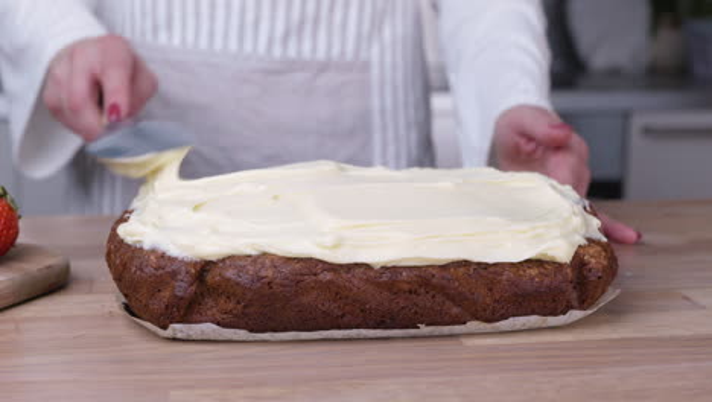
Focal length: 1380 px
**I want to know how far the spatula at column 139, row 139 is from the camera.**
The spatula at column 139, row 139 sits about 97.1 cm away.

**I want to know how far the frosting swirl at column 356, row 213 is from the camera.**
The frosting swirl at column 356, row 213 sits about 83.1 cm away.

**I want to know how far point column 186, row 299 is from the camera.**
Point column 186, row 299 sits about 79.8 cm away.

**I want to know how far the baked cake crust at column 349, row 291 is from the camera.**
The baked cake crust at column 349, row 291 sits about 79.9 cm away.

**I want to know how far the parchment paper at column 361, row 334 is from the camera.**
The parchment paper at column 361, row 334 sits about 80.6 cm away.

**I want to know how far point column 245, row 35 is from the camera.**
Point column 245, row 35 sits about 121.2 cm away.

